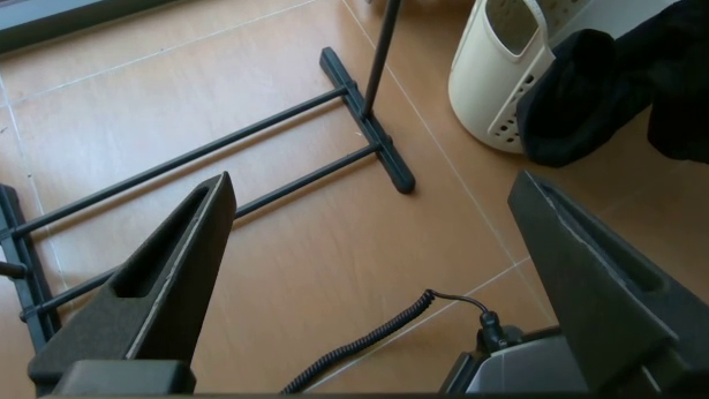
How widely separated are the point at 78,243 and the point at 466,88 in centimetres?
96.4

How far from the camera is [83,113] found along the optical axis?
0.941 meters

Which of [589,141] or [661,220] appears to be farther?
[661,220]

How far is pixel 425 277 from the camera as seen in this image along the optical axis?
86.0cm

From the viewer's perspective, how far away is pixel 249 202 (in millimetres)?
890

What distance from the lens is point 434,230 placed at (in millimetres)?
900

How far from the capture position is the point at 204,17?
106.9 centimetres

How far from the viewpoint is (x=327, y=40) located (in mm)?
1072

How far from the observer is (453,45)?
1.092 metres

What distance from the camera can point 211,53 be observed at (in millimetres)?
1030

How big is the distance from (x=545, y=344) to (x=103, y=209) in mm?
949

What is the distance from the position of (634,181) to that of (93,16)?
151.3 cm

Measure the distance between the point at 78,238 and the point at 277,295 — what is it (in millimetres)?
473

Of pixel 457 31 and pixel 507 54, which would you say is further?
pixel 457 31

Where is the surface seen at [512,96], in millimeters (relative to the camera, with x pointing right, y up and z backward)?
(327, 214, -780)

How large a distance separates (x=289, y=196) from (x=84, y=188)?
1.599 feet

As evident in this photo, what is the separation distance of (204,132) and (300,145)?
0.246 metres

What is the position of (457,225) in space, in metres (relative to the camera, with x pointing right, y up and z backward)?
(0.247, -0.063, -0.909)

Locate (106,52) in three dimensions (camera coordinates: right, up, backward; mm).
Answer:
(-678, 403, -1007)

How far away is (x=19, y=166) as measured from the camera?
88.1 cm

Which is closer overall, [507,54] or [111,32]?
[507,54]
